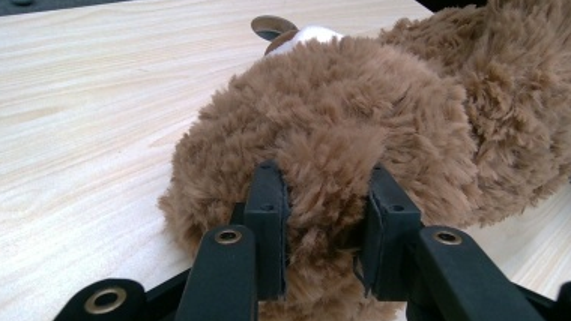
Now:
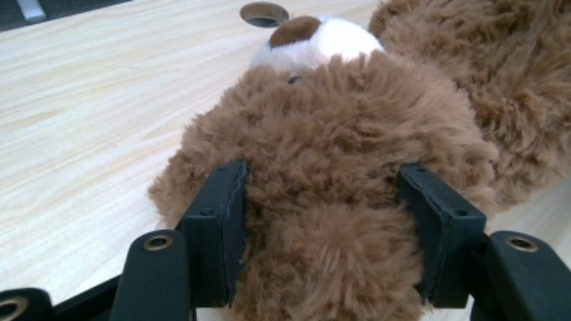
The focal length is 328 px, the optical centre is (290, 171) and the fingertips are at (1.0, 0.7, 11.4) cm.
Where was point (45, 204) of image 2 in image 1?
[43, 209]
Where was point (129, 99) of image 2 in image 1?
[137, 103]
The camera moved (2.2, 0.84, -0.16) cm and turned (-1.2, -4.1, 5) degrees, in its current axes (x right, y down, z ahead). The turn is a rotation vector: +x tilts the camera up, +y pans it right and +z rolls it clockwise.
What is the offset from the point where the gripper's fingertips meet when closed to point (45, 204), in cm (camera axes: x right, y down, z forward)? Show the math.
In image 1: (43, 209)
Lens distortion: small
With the camera's turn undone = (43, 209) rotated by (1.2, 4.1, -5) degrees = (82, 220)
Disparity in x = 82 - 45 = 37 px
Pixels from centre = 82 - 290 = -208 px
Depth = (focal length × move right - pixels from centre × move ahead) / disparity = (328 × 2.2 - (-208) × (-0.16)) / 37 = (721.6 - 33.28) / 37 = 688.32 / 37 = 18.6 cm
Right of the camera ≈ -14.1 cm
Down from the camera ≈ 1.9 cm
From the fingertips = (right, down, depth) - fingertips = (-14.1, 1.9, 18.6) - (1.0, 0.7, 11.4) = (-15.1, 1.2, 7.2) cm
Would closing now pinch that exact spot? no
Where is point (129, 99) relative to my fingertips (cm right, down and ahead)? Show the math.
In image 1: (137, 103)
Lens distortion: small
With the camera's turn undone = (137, 103) rotated by (1.2, 4.1, -5) degrees = (159, 110)
Disparity in x = 159 - 129 = 30 px
Pixels from centre = 159 - 290 = -131 px
Depth = (focal length × move right - pixels from centre × move ahead) / disparity = (328 × 2.2 - (-131) × (-0.16)) / 30 = (721.6 - 20.96) / 30 = 700.64 / 30 = 23.4 cm
Right of the camera = (x - centre x) × depth / focal length = (129 - 290) × 23.4 / 328 = -11.5 cm
Down from the camera = (y - centre y) × depth / focal length = (99 - 171) × 23.4 / 328 = -5.1 cm
From the fingertips = (right, down, depth) - fingertips = (-11.5, -5.1, 23.4) - (1.0, 0.7, 11.4) = (-12.5, -5.8, 12.0) cm
Would closing now pinch that exact spot? no
